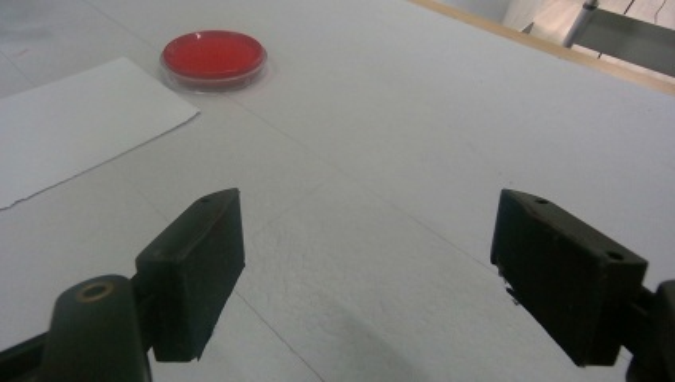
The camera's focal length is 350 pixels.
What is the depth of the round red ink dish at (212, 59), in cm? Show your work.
True span ≈ 7.5 cm
Edges: (161, 61), (265, 61)
Apparent span = 265 - 161 = 104 px
Distance from the camera = focal length × true span / apparent span = 350 × 7.5 / 104 = 25.2 cm
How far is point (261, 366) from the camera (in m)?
0.131
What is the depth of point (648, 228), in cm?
20.0
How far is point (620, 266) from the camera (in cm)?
6.2
